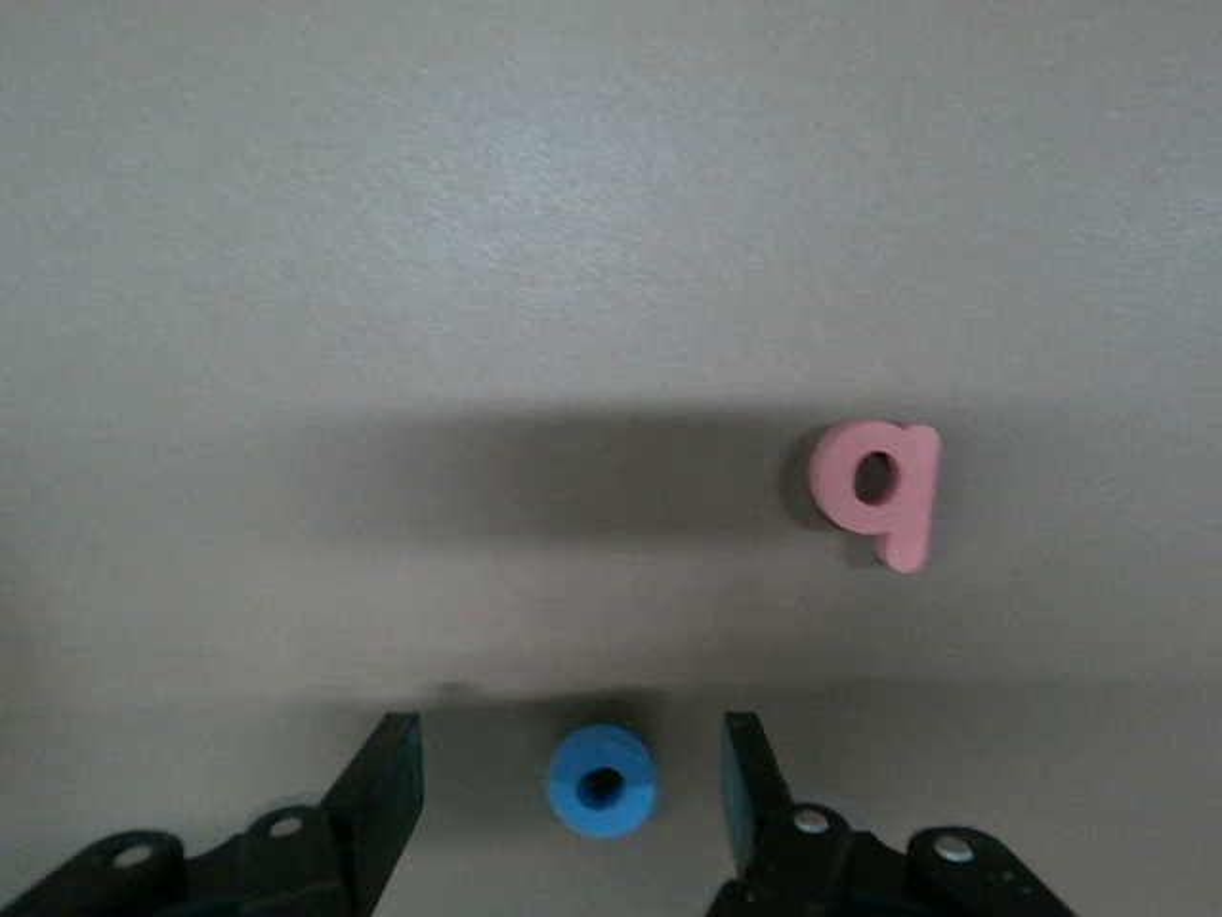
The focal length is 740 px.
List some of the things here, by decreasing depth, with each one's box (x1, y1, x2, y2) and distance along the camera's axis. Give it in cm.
1. blue ring: [548, 724, 657, 839], 17.5 cm
2. pink letter q: [810, 420, 939, 573], 15.8 cm

